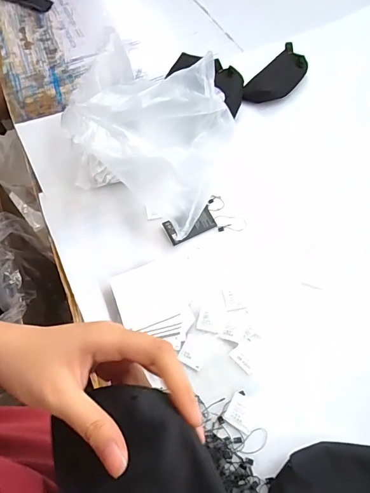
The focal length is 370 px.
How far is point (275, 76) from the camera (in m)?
0.877
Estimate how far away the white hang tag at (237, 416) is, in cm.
51.3
